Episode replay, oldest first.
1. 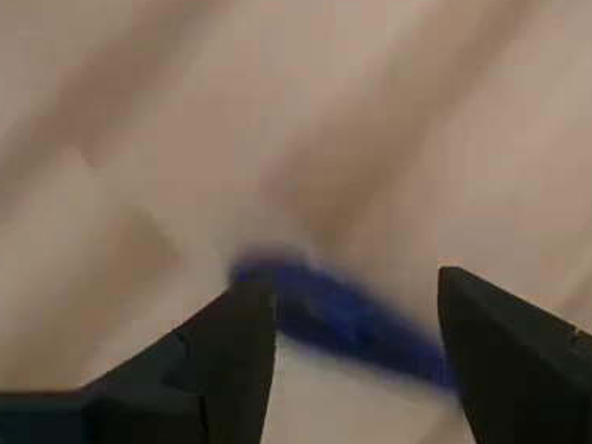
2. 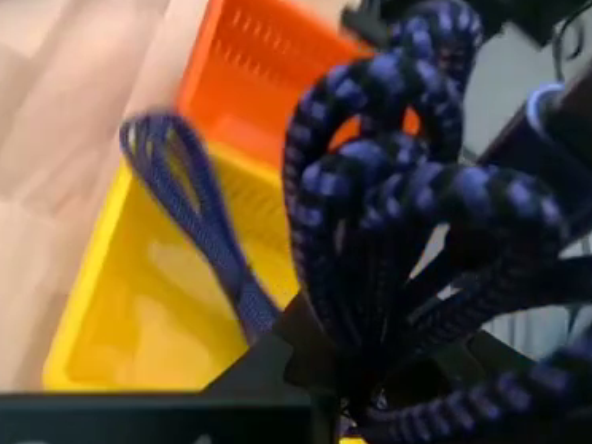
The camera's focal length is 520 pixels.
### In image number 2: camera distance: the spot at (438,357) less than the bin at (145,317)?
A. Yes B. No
A

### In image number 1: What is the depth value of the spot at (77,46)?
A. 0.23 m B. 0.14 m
B

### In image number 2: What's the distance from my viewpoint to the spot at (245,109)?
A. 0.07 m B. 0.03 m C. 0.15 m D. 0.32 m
D

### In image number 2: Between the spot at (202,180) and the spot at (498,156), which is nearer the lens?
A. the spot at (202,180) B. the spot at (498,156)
B

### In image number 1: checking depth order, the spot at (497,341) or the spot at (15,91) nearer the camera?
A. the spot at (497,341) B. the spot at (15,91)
A

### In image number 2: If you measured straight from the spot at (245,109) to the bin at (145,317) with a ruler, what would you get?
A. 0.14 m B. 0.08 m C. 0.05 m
A

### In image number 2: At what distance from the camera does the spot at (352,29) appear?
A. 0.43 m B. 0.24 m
A

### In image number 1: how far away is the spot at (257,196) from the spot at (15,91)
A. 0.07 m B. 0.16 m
A

